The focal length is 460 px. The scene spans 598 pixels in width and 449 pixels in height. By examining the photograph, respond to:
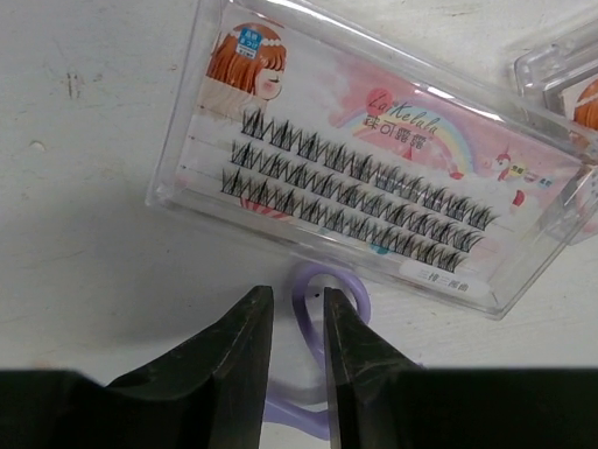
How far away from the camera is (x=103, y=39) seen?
115 mm

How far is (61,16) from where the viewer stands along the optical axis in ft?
0.367

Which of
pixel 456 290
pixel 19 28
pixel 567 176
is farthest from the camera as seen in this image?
pixel 456 290

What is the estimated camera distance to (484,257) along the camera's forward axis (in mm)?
149

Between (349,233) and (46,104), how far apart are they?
0.090 m

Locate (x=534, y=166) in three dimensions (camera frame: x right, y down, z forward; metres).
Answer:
(0.069, -0.017, 0.132)

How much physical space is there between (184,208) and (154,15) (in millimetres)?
51

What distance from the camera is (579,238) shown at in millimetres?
146

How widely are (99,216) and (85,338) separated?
0.047m

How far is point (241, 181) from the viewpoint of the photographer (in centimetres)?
13.3

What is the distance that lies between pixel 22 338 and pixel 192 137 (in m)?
0.090

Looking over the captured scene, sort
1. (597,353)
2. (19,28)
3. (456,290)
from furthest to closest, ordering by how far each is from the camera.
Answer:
(597,353), (456,290), (19,28)

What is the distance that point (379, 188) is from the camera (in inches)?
5.31

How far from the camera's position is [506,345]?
0.592ft

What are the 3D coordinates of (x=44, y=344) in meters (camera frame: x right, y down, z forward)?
(-0.085, 0.040, 0.152)

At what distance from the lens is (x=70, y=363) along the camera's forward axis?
0.157 meters

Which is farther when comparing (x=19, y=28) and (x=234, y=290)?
(x=234, y=290)

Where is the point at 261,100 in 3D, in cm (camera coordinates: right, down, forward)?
(-1.0, -3.3, 12.3)

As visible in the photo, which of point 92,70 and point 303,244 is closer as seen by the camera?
point 92,70

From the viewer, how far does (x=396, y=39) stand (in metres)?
0.123

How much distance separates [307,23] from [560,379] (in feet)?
0.350

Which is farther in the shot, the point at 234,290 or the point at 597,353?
the point at 597,353

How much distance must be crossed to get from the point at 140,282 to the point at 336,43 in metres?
0.093
